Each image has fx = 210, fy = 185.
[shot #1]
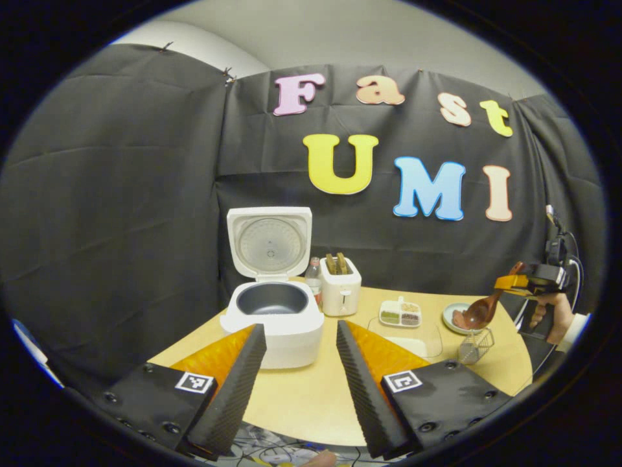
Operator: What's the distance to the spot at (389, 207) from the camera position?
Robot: It's about 49.2 centimeters away.
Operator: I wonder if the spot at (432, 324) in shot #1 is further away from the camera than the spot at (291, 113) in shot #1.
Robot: Nope
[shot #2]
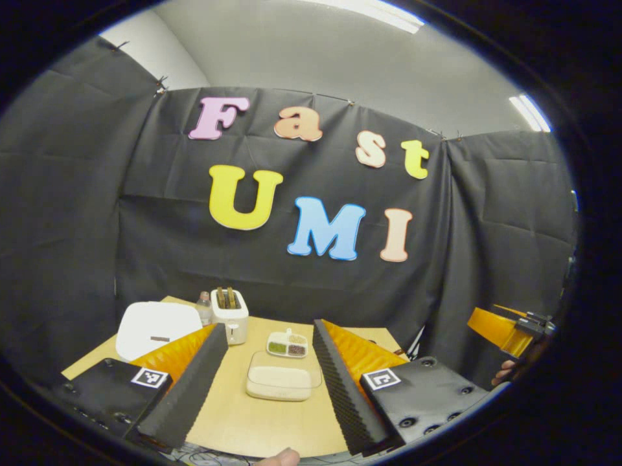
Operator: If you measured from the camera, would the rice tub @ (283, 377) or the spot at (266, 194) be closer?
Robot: The rice tub @ (283, 377).
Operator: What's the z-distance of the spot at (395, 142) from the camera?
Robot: Somewhere near 101.0 centimeters.
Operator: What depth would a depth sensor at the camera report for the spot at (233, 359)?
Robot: Roughly 53.5 centimeters.
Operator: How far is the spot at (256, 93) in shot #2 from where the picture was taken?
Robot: About 82.4 centimeters.
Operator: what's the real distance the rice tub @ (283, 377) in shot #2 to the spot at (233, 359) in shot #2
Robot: Roughly 18.3 centimeters.
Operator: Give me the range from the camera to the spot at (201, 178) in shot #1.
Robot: Roughly 52.3 centimeters.
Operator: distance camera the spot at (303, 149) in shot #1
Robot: Approximately 50.3 centimeters.
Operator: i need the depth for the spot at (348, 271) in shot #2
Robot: It's roughly 98.9 centimeters from the lens.
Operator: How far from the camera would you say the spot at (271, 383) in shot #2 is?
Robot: I'd estimate 46.1 centimeters.
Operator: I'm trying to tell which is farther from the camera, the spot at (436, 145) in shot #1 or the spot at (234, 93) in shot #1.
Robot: It would be the spot at (234, 93) in shot #1.
